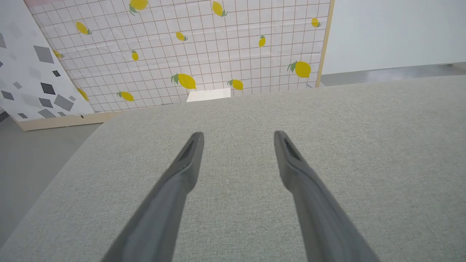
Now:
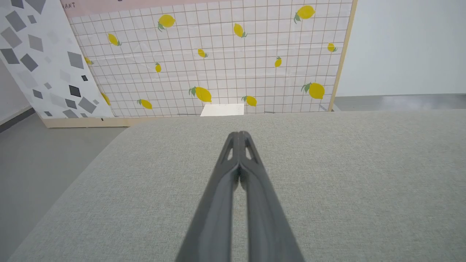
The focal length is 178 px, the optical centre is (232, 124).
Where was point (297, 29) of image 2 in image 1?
[279, 5]
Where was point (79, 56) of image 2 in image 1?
[48, 50]
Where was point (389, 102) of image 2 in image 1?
[374, 77]
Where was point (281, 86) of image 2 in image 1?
[266, 67]
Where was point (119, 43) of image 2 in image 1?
[89, 32]
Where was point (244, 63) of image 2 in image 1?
[227, 45]
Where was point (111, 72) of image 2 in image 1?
[85, 64]
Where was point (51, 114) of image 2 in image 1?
[26, 116]
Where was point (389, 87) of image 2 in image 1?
[373, 61]
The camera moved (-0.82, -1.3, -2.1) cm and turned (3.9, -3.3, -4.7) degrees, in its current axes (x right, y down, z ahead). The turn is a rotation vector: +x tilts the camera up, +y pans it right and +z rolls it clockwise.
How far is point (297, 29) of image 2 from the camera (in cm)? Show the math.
Same point in image 1: (279, 5)
Lens distortion: small
Without the rotation = (279, 5) rotated by (-3.9, 3.3, 4.7) degrees = (297, 24)
Shift in y = 24 - 29 = -5 px, too small to triangulate
Depth by eye ≈ 75.9 cm
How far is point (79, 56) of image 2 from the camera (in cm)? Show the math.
Same point in image 1: (48, 50)
Lens distortion: too large to triangulate
Depth by eye ≈ 87.5 cm
